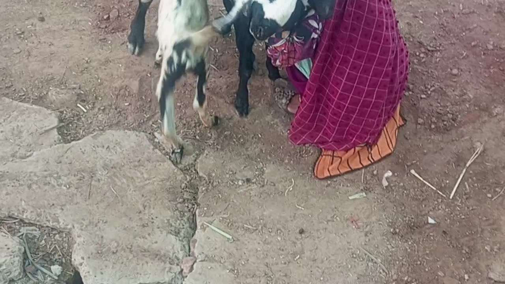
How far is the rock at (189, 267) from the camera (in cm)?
262.9
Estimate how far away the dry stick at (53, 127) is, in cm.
304.9
